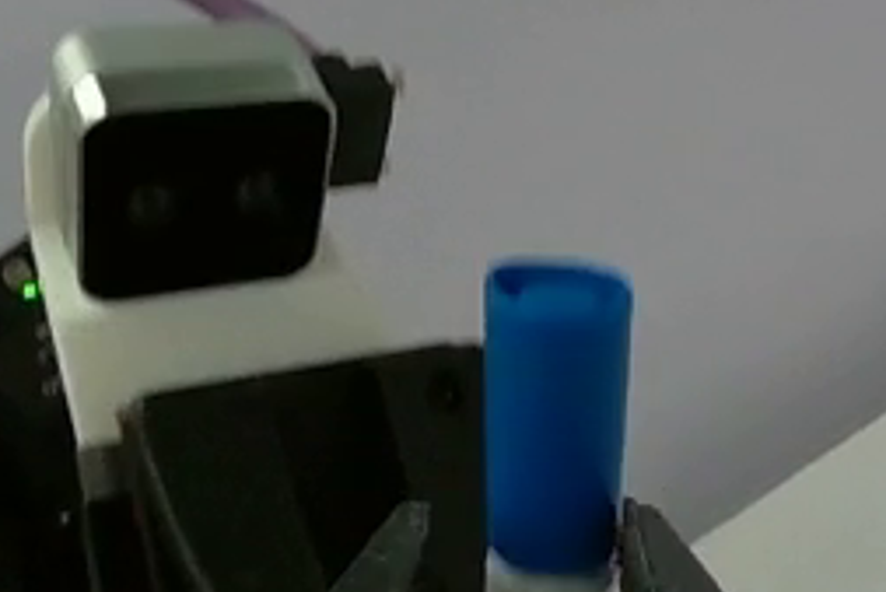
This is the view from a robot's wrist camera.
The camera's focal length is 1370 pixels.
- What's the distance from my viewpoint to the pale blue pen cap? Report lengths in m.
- 0.14 m
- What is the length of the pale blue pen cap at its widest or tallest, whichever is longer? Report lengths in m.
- 0.03 m
